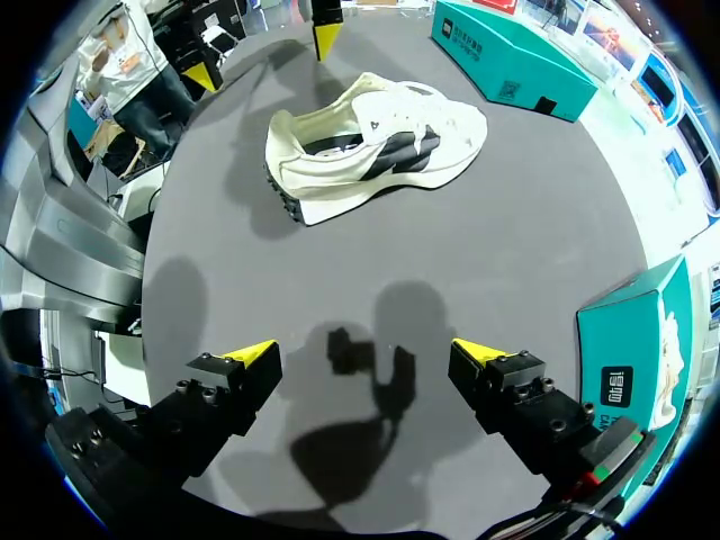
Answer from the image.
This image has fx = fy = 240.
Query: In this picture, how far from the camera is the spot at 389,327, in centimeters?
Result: 23.1
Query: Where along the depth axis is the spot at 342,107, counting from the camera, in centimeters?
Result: 21.5
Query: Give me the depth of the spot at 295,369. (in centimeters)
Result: 21.8
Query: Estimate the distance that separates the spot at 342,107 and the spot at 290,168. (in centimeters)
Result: 9.2
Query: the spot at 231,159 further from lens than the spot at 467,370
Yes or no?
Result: Yes
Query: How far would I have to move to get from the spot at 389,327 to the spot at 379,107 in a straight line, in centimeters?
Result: 21.9
